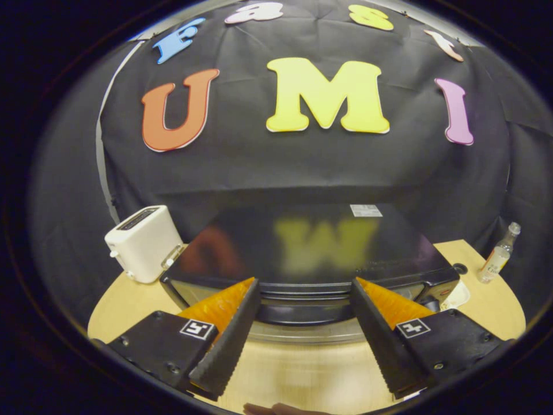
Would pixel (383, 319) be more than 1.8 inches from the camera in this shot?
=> yes
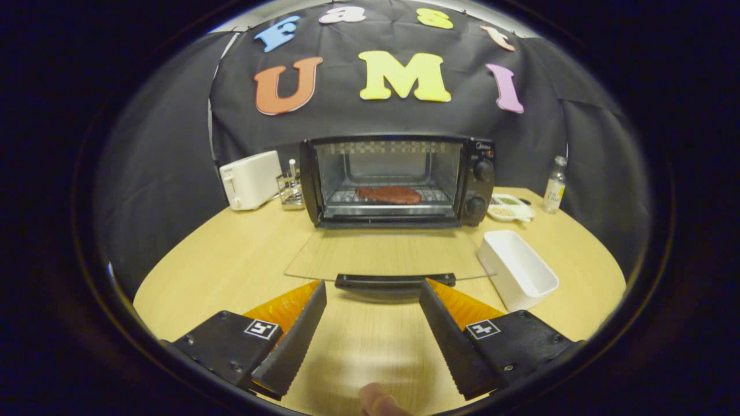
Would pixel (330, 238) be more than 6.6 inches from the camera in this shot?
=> yes
